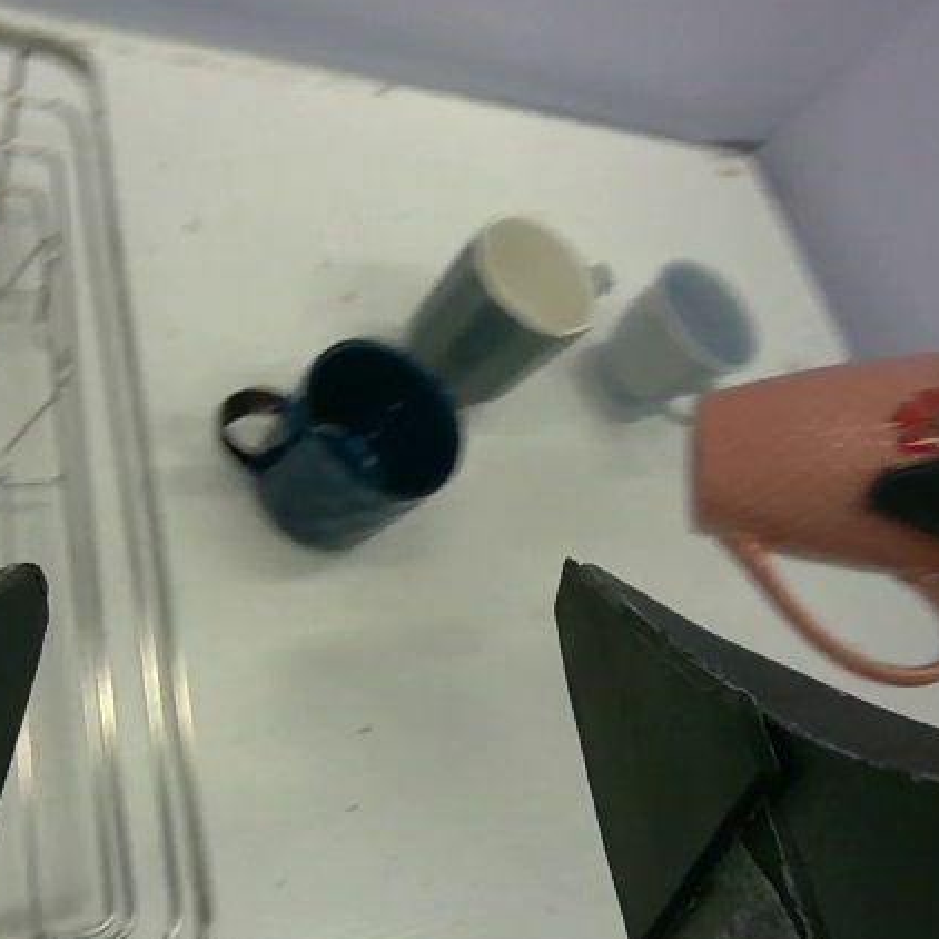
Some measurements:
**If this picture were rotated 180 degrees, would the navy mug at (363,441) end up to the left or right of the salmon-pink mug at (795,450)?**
right

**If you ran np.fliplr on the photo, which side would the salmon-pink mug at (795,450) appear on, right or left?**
left

